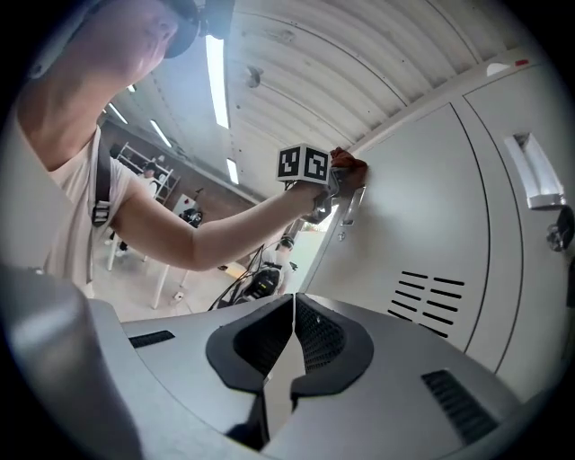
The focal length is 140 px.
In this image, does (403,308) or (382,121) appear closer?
(403,308)

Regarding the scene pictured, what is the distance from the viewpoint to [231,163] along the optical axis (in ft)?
8.954

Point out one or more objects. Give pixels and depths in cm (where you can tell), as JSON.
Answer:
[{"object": "reddish-brown knitted cloth", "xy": [349, 164], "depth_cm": 29.6}, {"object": "metal handle", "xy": [352, 207], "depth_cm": 27.3}, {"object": "pale grey metal locker door", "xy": [431, 197]}]

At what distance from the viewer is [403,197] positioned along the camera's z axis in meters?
0.160

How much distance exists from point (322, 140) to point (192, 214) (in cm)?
380.1

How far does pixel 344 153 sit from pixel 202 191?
5661 mm

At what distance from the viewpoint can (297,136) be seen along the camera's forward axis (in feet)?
5.483

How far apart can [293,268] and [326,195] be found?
4.725 feet

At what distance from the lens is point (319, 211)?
300mm

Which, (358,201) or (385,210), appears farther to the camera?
(358,201)

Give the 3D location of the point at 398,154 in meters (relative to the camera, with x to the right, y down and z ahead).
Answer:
(0.214, -0.147, 0.206)

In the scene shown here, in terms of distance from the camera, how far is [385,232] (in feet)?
0.545

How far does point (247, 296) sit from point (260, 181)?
3237 mm

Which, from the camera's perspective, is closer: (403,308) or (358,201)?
(403,308)

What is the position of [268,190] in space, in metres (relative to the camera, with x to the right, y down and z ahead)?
(-0.694, -1.182, 4.177)

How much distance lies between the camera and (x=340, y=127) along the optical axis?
125.4cm

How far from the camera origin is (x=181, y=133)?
9.539 ft

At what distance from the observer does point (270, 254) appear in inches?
58.97
